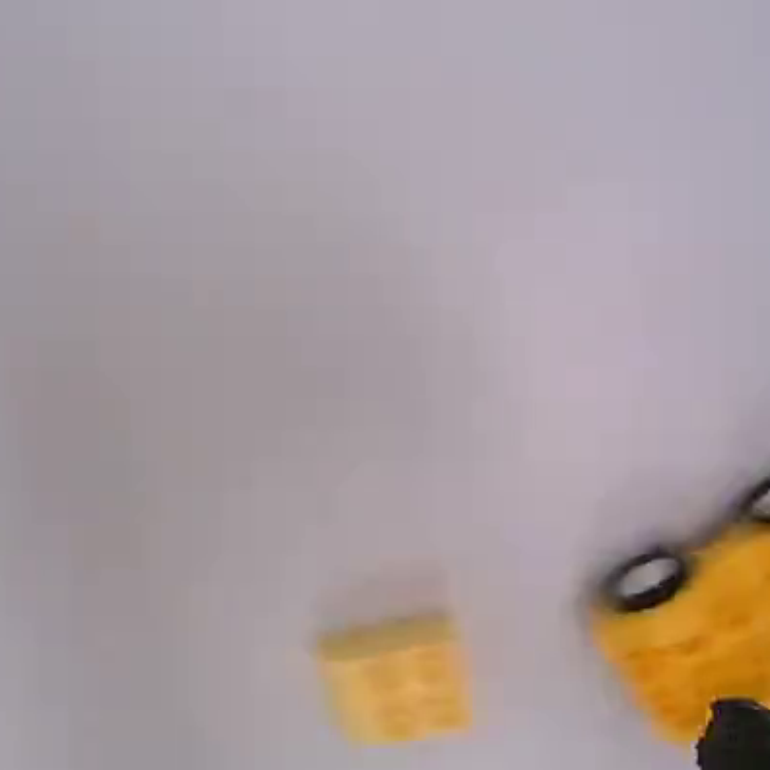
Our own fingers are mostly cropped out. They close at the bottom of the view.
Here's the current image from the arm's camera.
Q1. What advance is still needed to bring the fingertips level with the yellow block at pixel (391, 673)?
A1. 12.1 centimeters

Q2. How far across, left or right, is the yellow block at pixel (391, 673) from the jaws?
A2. Right by 1.8 centimeters

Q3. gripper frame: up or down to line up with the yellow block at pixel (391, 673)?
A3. Down

